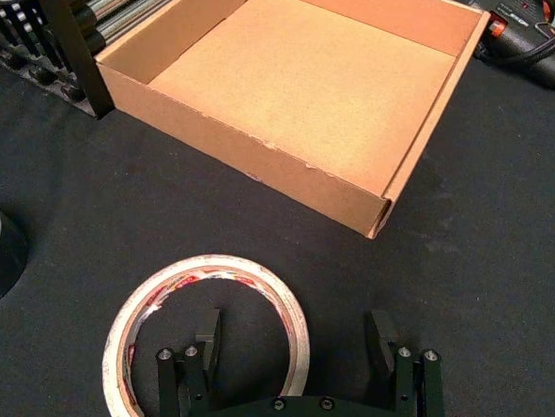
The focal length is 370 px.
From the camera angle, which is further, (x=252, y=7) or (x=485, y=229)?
(x=252, y=7)

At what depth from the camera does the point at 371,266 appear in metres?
0.200

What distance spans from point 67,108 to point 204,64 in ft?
0.338

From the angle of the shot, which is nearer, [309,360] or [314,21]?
[309,360]

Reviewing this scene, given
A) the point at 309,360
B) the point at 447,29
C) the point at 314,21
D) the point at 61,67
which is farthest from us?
the point at 314,21

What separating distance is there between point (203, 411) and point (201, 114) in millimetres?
149

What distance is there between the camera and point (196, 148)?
241mm

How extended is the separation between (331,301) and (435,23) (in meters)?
0.240

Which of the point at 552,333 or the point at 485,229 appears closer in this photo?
the point at 552,333

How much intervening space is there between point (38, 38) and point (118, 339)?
0.175 meters

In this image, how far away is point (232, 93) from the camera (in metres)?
0.268

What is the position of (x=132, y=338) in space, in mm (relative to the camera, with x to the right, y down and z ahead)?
(-69, 62, 176)

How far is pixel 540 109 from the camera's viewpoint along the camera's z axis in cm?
26.9

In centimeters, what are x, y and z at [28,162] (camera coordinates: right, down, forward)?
(-15.7, -2.9, 23.3)

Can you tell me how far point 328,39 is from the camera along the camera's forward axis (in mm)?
305

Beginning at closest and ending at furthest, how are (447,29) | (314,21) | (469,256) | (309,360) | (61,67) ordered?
(309,360) → (469,256) → (61,67) → (447,29) → (314,21)

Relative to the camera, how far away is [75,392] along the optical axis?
0.541 feet

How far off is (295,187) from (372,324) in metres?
0.085

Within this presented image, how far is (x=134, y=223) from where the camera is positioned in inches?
8.33

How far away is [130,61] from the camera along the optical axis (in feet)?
0.813

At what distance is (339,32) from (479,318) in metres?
0.246

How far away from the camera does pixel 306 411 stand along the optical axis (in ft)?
0.369

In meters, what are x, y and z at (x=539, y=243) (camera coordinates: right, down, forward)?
(0.151, 0.020, 0.209)
